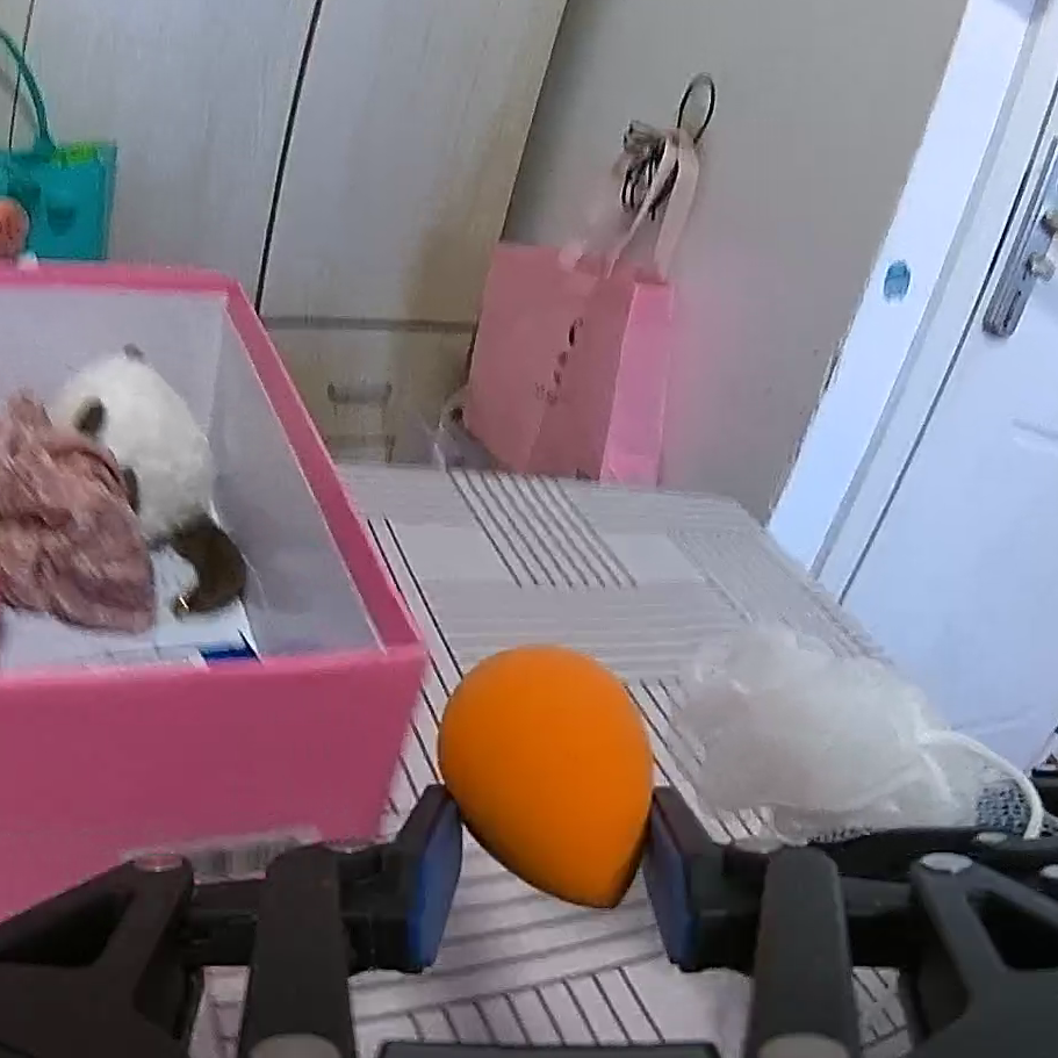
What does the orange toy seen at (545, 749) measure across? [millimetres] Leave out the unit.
37
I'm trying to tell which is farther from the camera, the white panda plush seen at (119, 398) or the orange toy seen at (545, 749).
white panda plush
